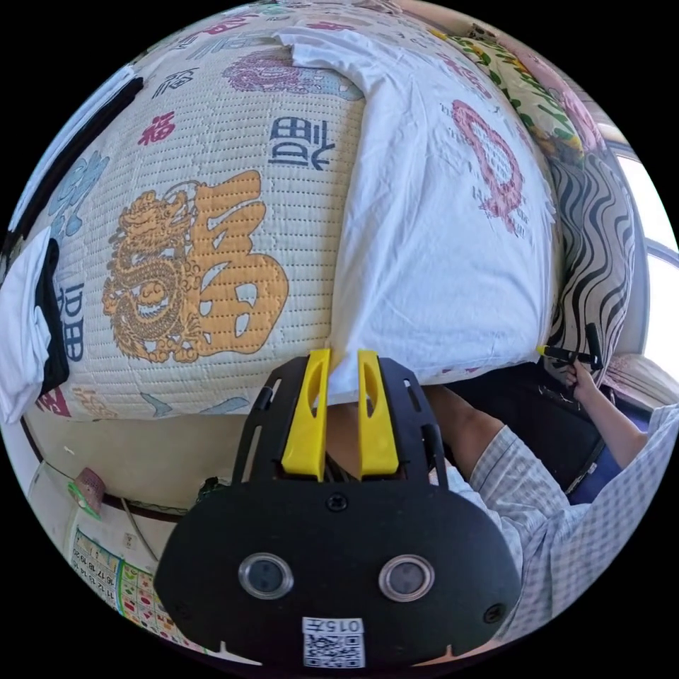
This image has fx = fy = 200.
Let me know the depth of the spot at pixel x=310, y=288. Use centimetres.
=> about 16.2 centimetres
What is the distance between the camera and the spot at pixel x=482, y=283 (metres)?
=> about 0.231 metres
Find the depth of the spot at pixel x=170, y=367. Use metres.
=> about 0.142 metres
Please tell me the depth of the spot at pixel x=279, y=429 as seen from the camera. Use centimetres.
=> about 7.2 centimetres
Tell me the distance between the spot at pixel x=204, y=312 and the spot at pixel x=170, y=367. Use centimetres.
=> about 6.5 centimetres
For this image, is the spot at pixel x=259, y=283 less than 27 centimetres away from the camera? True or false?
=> true
